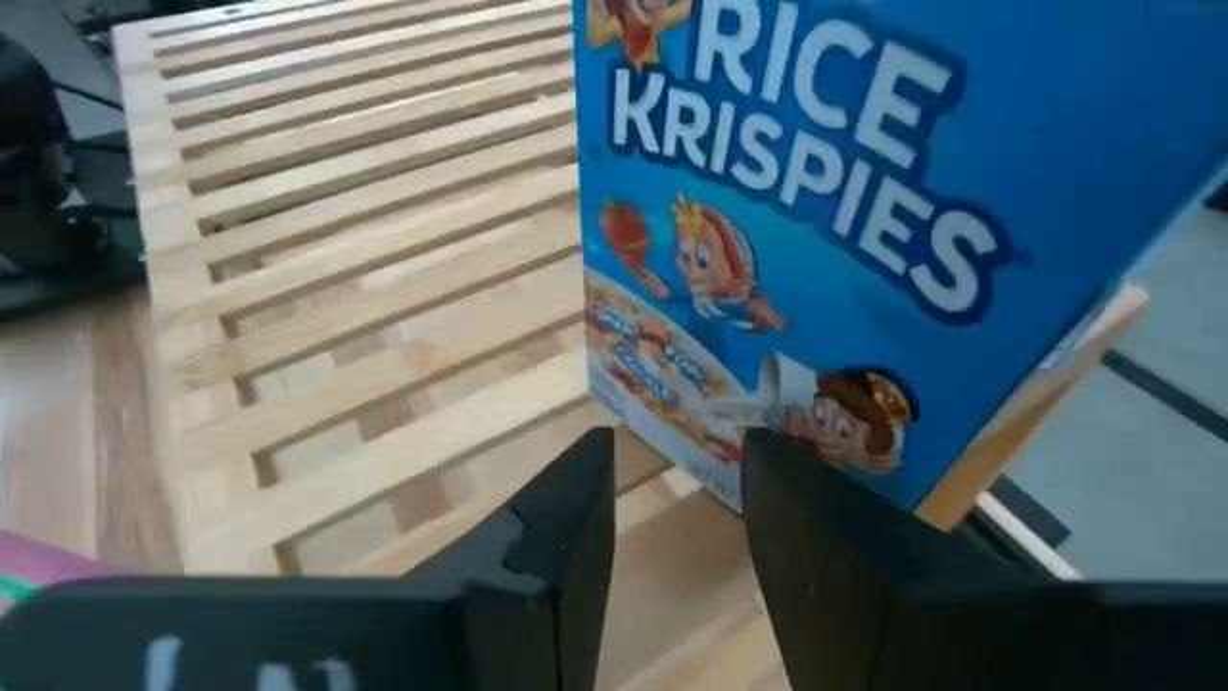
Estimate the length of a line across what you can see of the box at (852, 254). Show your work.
Physical size ~ 8.4 cm
Edges: (584, 254), (1136, 254)
Size in pixels = 1136 - 584 = 552 px
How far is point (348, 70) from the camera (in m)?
0.283
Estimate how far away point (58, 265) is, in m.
0.412
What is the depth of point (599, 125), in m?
0.101
